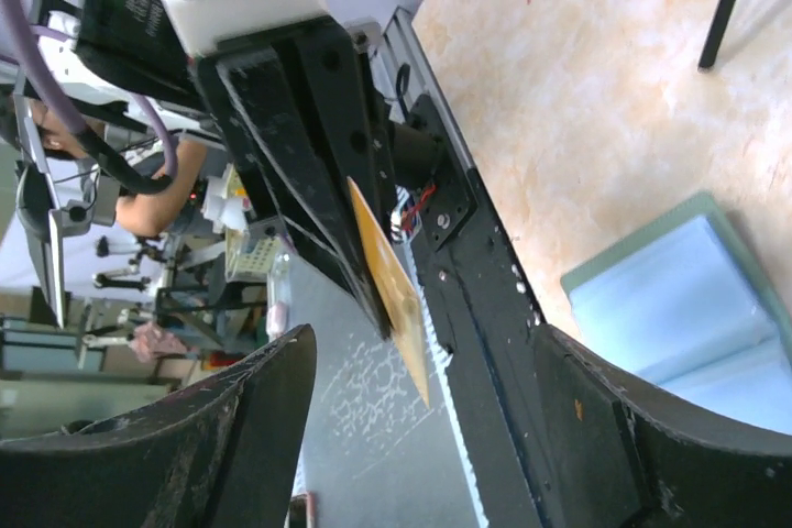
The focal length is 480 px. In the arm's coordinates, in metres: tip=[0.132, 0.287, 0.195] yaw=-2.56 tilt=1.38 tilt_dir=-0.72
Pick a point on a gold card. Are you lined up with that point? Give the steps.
Gold card: pixel (391, 279)
Spot straight below the gripper: (694, 377)
Error right in the image ≈ -0.017 m
Error up in the image ≈ 0.022 m
Image right, in the arm's axes = (cos(yaw), sin(yaw)) = (cos(-2.56), sin(-2.56)) = (-0.836, -0.549)
Image up, in the arm's axes = (-sin(yaw), cos(yaw)) = (0.549, -0.836)
Move = error right × image right + error up × image up = -0.017 × (-0.836, -0.549) + 0.022 × (0.549, -0.836) = (0.026, -0.009) m
Goal = tip + move = (0.132, 0.287) + (0.026, -0.009) = (0.158, 0.278) m
Distance to move = √(0.026² + (-0.009)²) = 0.028 m
Lined up (within 0.02 m)? 0.028 ≥ 0.02, so no
